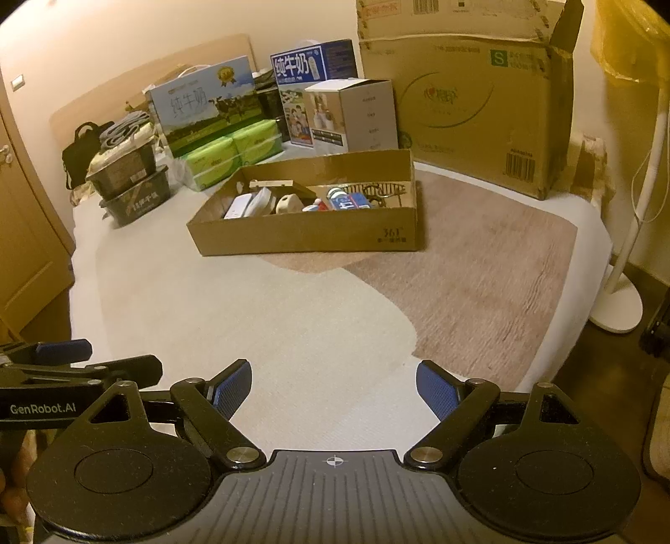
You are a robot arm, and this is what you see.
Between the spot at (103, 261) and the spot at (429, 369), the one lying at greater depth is the spot at (103, 261).
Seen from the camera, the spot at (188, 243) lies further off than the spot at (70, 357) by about 0.336 metres.
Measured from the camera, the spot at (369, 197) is 0.515 metres away.
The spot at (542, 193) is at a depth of 0.434 metres.
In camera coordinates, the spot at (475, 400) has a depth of 0.078 metres.
